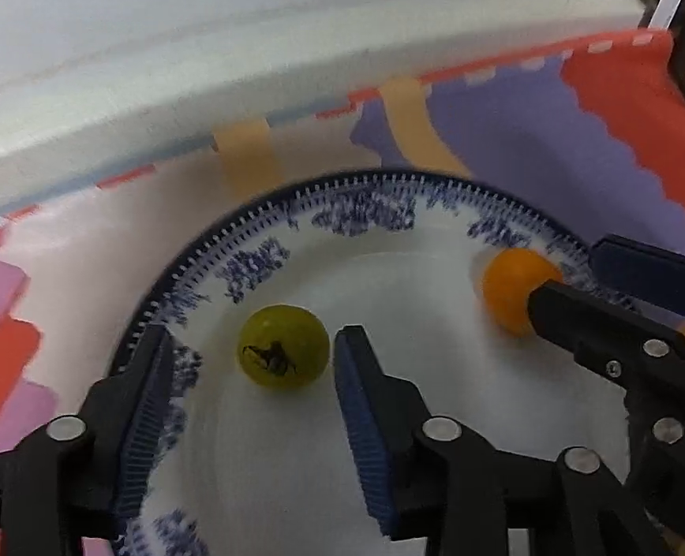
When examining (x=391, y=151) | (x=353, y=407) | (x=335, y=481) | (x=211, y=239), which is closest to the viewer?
(x=353, y=407)

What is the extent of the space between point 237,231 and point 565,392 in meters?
0.144

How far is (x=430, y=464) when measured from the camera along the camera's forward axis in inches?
3.22

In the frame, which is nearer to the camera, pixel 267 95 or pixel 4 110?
pixel 4 110

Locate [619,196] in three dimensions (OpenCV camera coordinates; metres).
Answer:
(0.162, -0.040, 0.245)

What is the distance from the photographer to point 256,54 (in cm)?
18.8

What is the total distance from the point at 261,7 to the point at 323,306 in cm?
12.6

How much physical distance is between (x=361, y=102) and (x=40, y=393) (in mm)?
191

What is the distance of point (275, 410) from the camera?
0.517 ft

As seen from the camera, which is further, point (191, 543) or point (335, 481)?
point (335, 481)

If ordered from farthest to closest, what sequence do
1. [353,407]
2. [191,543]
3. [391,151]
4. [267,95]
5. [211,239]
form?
[391,151] → [267,95] → [211,239] → [191,543] → [353,407]

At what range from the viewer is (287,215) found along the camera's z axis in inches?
7.41

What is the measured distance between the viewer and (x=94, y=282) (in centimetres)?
17.0

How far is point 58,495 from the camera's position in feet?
0.197

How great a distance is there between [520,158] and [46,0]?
0.232m

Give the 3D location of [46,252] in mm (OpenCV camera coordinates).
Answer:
(-118, -8, 169)

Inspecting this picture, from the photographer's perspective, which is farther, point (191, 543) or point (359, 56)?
point (359, 56)

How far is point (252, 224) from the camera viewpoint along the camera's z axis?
18.2 cm

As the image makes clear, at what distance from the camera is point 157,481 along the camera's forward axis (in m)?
0.132

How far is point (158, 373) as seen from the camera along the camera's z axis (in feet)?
0.328

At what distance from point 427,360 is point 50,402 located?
13.7cm

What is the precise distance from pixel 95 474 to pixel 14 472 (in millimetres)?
14

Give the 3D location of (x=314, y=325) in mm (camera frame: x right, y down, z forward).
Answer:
(-9, 15, 153)
